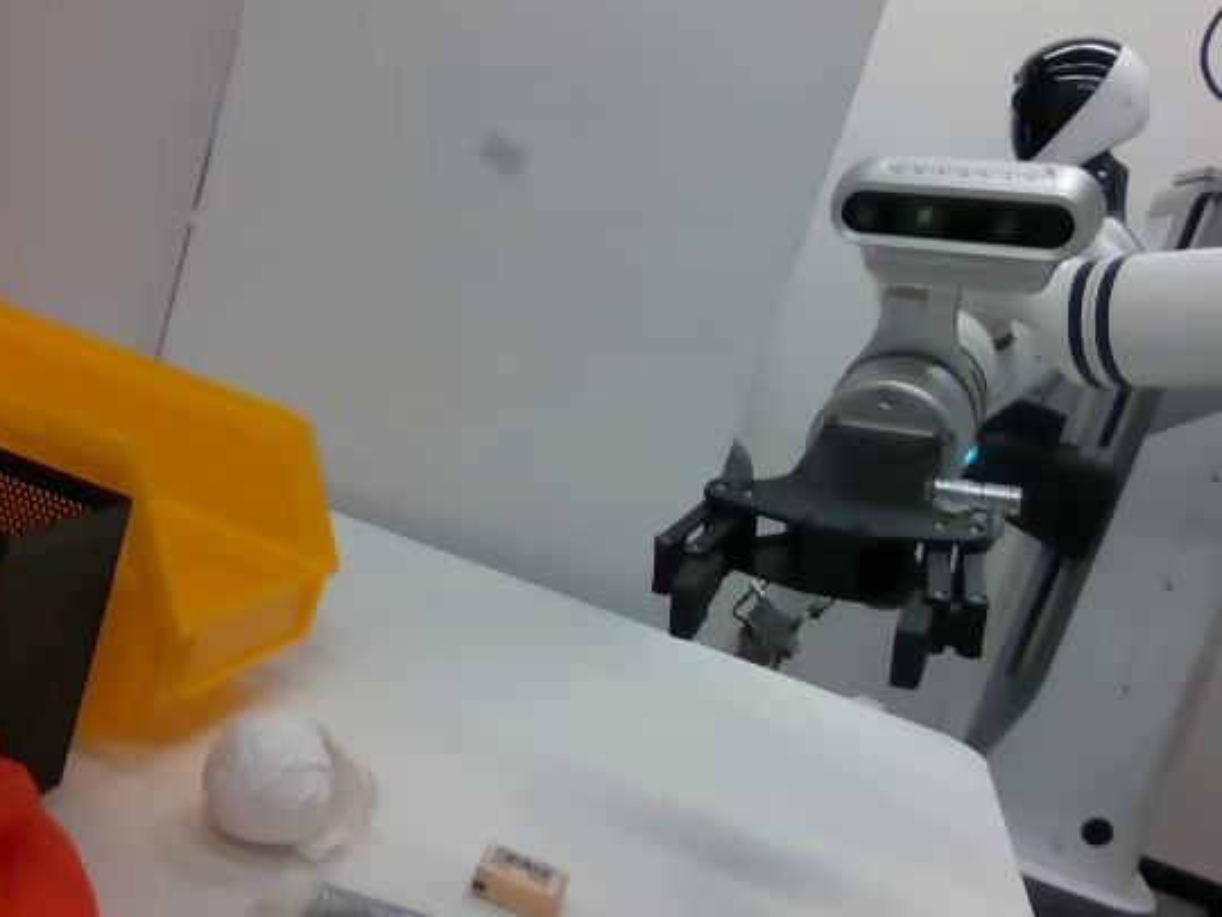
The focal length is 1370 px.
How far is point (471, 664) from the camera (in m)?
0.731
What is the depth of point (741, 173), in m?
0.885
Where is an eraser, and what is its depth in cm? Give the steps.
Location: (521, 881)
Opposite edges: (478, 867), (562, 901)
Apparent size = sqrt((562 - 478)^2 + (901 - 867)^2) = 91 px
Physical size ≈ 3.2 cm
Depth = focal length * physical size / apparent size = 1370 * 3.2 / 91 = 48.2 cm
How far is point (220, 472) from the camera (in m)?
0.626
